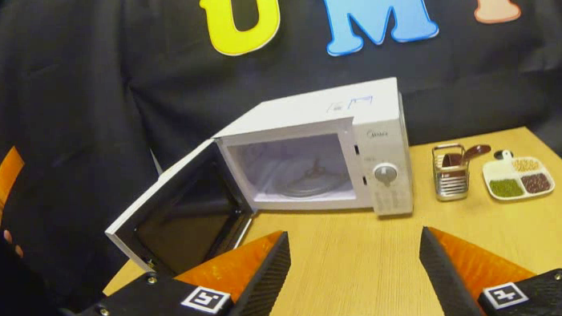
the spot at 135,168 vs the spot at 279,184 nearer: The spot at 279,184.
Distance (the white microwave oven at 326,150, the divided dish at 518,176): 17.8 inches.
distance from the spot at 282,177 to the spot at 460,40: 26.6 inches.
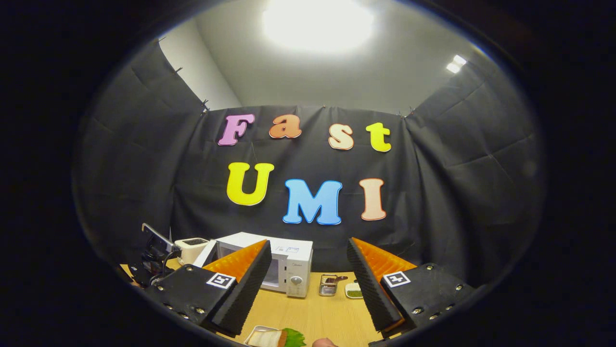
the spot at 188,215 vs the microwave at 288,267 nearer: The microwave at 288,267.
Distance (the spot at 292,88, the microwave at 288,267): 103.2 inches.
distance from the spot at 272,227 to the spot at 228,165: 22.2 inches.
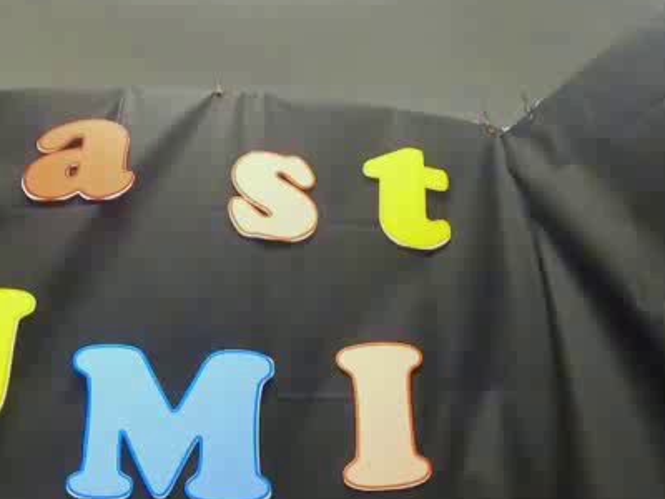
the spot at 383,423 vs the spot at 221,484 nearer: The spot at 221,484.
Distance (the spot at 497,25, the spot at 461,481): 85.5 inches.
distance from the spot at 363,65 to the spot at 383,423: 81.0 inches.
